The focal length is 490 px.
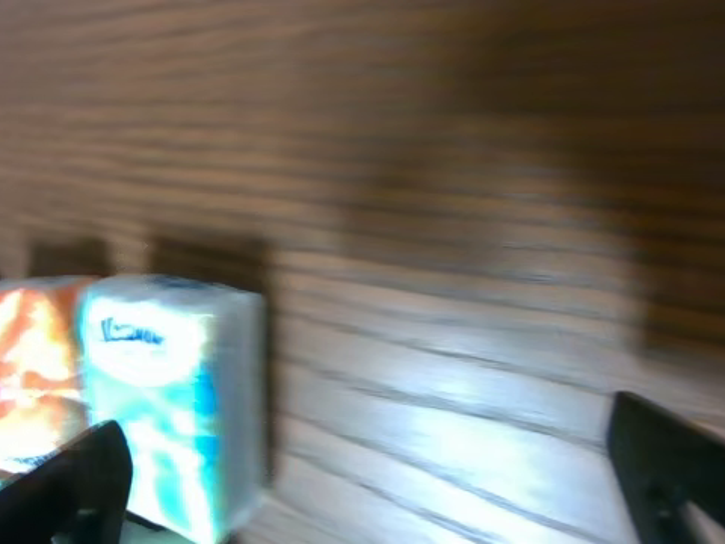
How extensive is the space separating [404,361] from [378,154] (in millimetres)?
56

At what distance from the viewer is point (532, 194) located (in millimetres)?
113

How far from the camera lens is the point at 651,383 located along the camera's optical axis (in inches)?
4.36

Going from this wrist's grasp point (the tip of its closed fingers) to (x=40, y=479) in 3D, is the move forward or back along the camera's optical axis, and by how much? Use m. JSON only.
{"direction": "back", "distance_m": 0.024}

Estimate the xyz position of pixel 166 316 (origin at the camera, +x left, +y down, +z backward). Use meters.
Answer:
(0.053, 0.012, -0.131)

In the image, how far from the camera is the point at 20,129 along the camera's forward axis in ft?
0.61

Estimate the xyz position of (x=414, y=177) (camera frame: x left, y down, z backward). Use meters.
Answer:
(-0.013, -0.024, -0.124)

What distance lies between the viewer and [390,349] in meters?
0.14

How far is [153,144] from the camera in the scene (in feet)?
0.52

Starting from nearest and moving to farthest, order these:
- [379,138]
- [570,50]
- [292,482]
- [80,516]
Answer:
[80,516], [570,50], [379,138], [292,482]

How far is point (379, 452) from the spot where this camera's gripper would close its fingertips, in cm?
5.4

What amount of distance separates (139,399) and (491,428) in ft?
0.32

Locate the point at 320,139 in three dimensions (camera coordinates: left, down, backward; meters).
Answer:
(0.011, -0.036, -0.133)

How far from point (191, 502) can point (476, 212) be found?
0.376ft

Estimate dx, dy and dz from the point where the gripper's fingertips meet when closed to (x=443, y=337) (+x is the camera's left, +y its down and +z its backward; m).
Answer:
(-0.023, -0.017, -0.035)

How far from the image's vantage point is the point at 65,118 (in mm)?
174

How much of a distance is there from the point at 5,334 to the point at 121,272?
0.04 metres

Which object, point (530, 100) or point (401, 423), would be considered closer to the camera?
point (530, 100)

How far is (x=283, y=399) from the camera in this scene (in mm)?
157

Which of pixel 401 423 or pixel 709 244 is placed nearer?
pixel 709 244

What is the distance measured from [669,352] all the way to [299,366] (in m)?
0.10

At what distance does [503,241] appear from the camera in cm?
11.8

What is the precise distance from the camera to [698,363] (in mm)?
106

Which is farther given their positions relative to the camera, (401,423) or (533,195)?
(401,423)

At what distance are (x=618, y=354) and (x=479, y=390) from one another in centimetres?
3.4

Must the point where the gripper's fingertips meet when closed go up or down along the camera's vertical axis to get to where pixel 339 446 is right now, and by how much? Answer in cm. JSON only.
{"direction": "down", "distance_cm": 1.9}

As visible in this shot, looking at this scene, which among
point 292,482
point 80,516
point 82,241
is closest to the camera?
point 80,516
